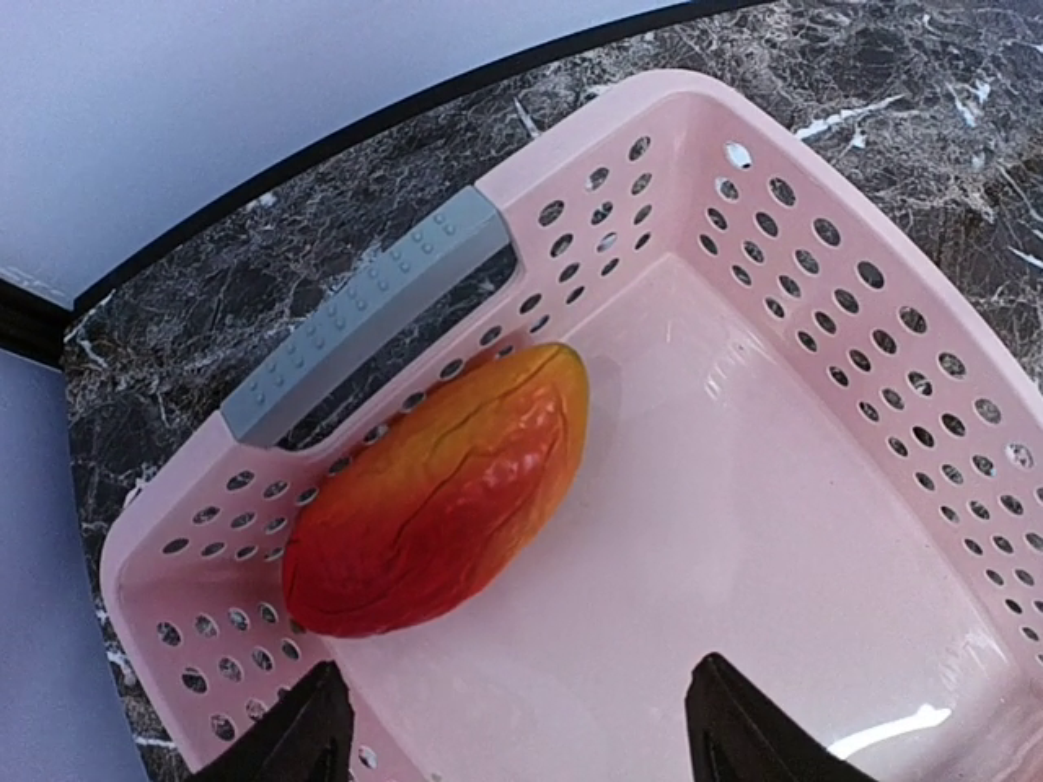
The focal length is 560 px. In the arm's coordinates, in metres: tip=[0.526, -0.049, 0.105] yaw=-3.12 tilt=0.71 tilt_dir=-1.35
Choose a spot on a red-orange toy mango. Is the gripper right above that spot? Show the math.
Red-orange toy mango: at (403, 536)
Going straight down, the gripper lands at: (561, 627)
Offset right in the image ≈ -0.034 m
Offset up in the image ≈ 0.030 m
Image right, in the arm's axes = (cos(yaw), sin(yaw)) = (cos(-3.12), sin(-3.12)) = (-1.000, -0.022)
Image up, in the arm's axes = (-sin(yaw), cos(yaw)) = (0.022, -1.000)
Move = offset right × image right + offset up × image up = -0.034 × (-1.000, -0.022) + 0.030 × (0.022, -1.000) = (0.035, -0.029) m
New position = tip + move = (0.526, -0.049) + (0.035, -0.029) = (0.561, -0.078) m
Length of the move = √(0.035² + (-0.029)²) = 0.045 m
Lined up (within 0.02 m)? 0.045 ≥ 0.02, so no
